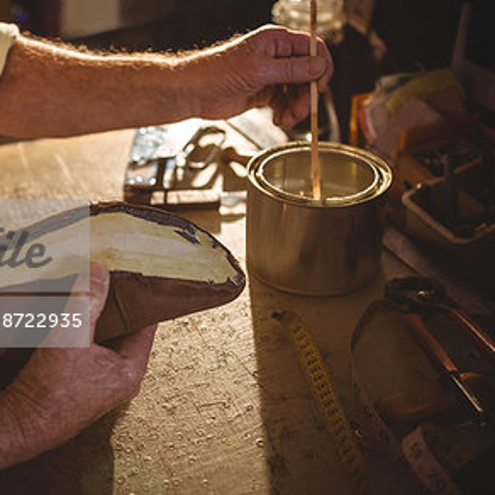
<question>Depth estimate for the metal can, please. Roughly is fine.</question>
<answer>Roughly 82 cm from the viewpoint.</answer>
<question>What's the z-distance of the point at <394, 26> from the camera? Roughly is fine.</question>
<answer>Around 113 cm.</answer>
<question>The point at <443, 34> — depth? Roughly is fine.</question>
<answer>Maybe 106 cm.</answer>
<question>How far is the point at <295, 175> from where the picture was taken? Roughly is fine.</question>
<answer>That's 90 cm.</answer>
<question>Depth estimate for the point at <431, 219>, please. Roughly is fine.</question>
<answer>The point at <431, 219> sits about 89 cm away.</answer>
<question>Estimate, in the real 3D scene, the distance from the point at <394, 26> to the metal can at pixel <312, 222>. Roughly is fine.</question>
<answer>About 40 cm.</answer>
